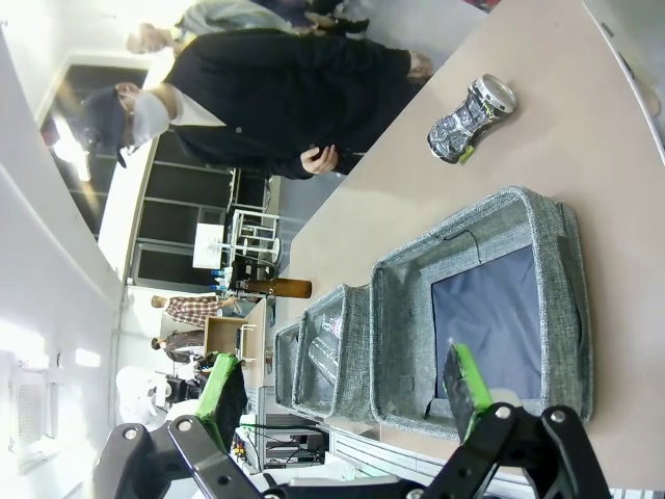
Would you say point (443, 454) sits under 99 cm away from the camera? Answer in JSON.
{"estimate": true}
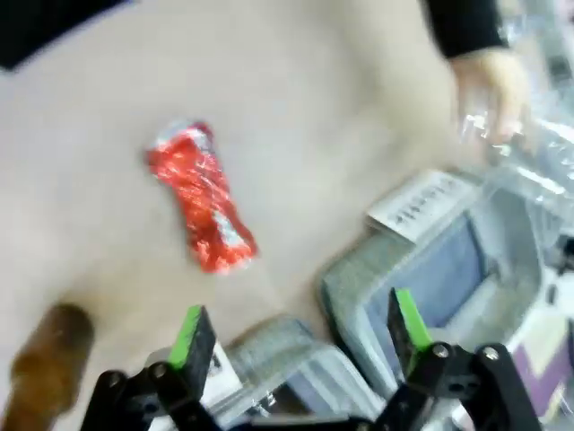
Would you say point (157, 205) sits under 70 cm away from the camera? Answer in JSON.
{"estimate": true}
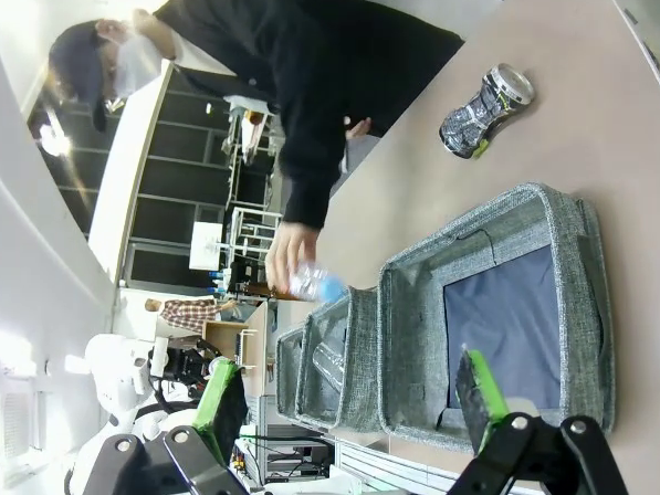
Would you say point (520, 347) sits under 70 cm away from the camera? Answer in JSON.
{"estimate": true}
